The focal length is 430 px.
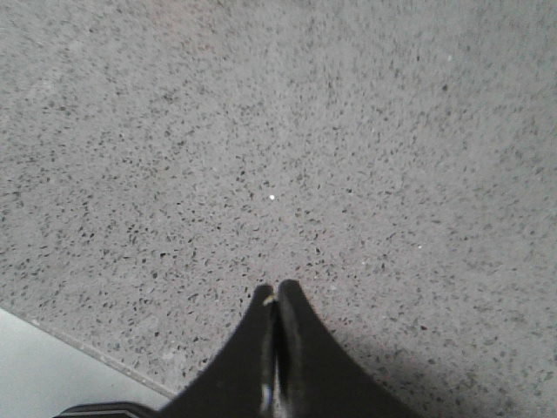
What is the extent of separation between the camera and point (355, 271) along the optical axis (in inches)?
8.39

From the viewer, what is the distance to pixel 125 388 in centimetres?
19.5

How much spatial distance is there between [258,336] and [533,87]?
0.838 feet

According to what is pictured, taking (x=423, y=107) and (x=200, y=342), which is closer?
(x=200, y=342)

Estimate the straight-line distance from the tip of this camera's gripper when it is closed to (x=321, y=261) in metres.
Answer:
0.101

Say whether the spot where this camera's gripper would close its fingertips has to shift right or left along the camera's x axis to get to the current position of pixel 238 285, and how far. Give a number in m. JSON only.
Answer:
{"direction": "left", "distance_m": 0.021}

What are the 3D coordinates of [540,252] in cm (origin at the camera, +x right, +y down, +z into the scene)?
(13.1, 2.7, 21.4)

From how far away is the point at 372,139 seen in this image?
24.8 cm

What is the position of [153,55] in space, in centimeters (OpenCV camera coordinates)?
(-8.0, -9.4, 28.4)

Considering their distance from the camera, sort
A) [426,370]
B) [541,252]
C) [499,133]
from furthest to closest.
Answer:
[499,133]
[541,252]
[426,370]

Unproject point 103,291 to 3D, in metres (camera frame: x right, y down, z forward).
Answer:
(-0.085, 0.045, 0.213)

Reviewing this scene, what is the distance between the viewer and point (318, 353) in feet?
0.258

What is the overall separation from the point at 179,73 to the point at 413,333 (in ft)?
0.670

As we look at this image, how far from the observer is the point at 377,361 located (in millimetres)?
194

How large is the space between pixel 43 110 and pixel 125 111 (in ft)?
0.169

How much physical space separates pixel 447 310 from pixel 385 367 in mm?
40

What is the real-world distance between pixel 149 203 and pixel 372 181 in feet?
0.403

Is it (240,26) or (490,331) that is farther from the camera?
(240,26)

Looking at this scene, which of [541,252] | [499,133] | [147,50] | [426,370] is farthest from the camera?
[147,50]

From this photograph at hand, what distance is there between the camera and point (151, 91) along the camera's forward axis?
0.885 ft

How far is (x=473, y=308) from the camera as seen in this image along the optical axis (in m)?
0.203

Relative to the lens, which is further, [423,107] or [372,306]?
[423,107]

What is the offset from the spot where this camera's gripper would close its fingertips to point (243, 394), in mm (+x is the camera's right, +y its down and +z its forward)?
(-8, -2, -50)

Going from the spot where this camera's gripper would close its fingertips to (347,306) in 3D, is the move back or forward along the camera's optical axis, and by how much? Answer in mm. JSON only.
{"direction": "forward", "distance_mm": 89}

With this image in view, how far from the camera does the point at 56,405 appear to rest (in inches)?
7.61

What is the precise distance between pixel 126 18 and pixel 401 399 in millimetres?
287

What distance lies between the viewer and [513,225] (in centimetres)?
22.1
